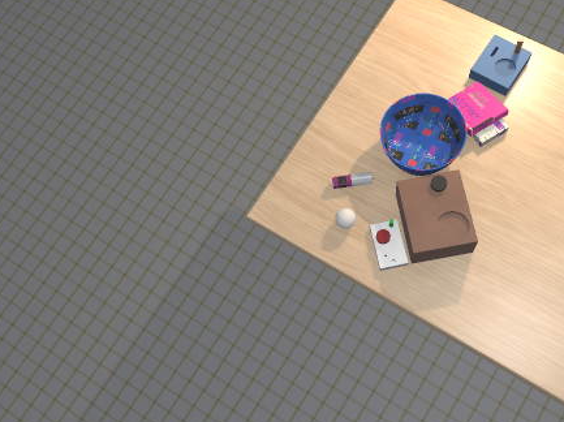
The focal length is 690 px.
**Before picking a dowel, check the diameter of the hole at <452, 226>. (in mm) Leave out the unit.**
53

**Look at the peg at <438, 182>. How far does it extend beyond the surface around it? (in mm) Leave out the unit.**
7

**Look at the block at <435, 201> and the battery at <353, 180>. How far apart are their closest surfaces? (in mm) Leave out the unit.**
43

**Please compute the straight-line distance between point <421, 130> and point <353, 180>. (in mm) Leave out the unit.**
159

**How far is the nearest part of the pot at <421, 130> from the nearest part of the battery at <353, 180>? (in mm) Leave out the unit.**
39

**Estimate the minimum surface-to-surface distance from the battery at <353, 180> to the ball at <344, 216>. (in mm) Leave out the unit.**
44

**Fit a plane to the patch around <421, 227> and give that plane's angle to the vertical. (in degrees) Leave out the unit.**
90

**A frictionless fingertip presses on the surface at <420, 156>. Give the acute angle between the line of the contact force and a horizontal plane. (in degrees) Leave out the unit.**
90

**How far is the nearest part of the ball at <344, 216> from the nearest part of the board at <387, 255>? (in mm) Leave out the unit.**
25

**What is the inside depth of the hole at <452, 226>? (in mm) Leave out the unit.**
6

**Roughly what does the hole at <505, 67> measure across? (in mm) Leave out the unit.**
38

